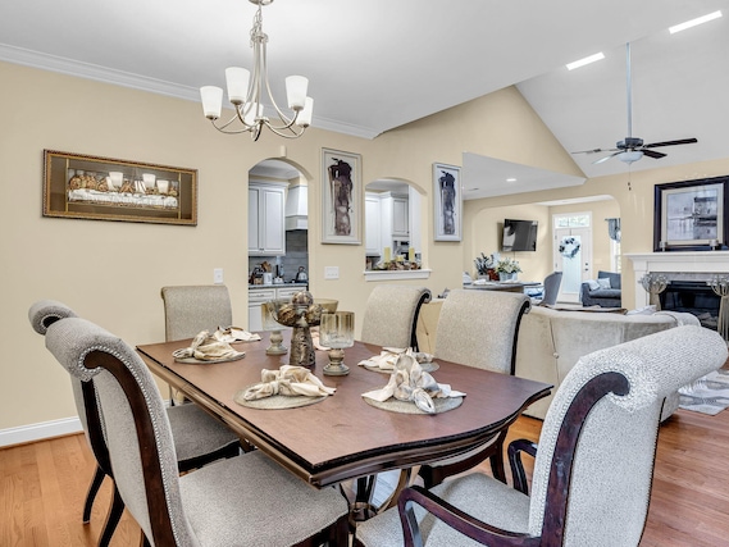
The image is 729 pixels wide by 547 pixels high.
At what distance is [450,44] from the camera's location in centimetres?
278

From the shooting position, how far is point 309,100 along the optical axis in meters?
2.42

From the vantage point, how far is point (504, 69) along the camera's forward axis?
315 centimetres

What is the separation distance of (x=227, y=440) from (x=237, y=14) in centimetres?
214

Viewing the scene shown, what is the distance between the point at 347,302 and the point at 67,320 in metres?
3.26

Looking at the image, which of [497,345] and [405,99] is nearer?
[497,345]

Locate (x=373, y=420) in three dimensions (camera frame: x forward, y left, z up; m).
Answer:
(1.17, -0.02, -0.38)

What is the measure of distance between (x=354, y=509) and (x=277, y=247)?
4.62 m

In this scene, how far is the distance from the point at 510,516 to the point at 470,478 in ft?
0.65

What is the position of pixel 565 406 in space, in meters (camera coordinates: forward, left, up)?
(0.76, -0.34, -0.22)

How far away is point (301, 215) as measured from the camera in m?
6.14

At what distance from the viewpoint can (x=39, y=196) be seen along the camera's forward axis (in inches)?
112

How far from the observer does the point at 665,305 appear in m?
6.85

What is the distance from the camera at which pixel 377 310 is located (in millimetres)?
2583

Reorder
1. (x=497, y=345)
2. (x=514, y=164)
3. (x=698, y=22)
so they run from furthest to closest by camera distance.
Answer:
(x=514, y=164) → (x=698, y=22) → (x=497, y=345)

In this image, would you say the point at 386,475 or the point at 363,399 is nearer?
the point at 363,399

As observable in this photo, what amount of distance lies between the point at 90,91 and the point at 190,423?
96.7 inches

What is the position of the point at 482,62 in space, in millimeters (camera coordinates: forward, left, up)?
(3027, -786, 1412)

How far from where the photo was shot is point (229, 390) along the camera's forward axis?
4.76 feet

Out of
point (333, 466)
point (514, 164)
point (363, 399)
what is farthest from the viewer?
point (514, 164)

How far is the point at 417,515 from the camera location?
119 centimetres

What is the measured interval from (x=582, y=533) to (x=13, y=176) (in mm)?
3386

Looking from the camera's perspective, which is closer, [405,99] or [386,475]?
[386,475]
